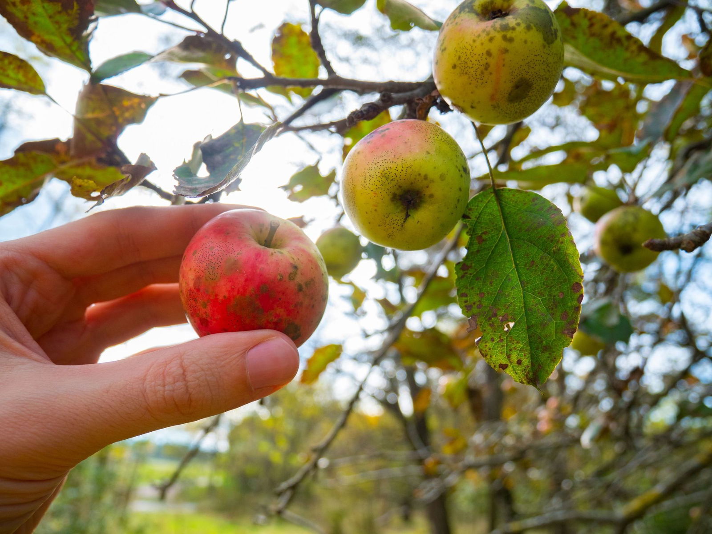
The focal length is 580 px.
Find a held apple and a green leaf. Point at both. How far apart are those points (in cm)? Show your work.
Held apple: at (252, 276), depth: about 24.2 cm
Green leaf: at (519, 282), depth: about 23.7 cm
Difference in the image plane: about 11.0 cm
Depth difference = 24.2 - 23.7 = 0.5 cm
Total distance = sqrt(difference in the image plane^2 + depth difference^2) = sqrt(11.0^2 + 0.5^2) = 11.0 cm
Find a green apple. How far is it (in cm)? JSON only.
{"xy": [405, 184], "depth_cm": 23.3}
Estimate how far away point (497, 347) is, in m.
0.231
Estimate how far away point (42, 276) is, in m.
0.311
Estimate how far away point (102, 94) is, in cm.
30.8
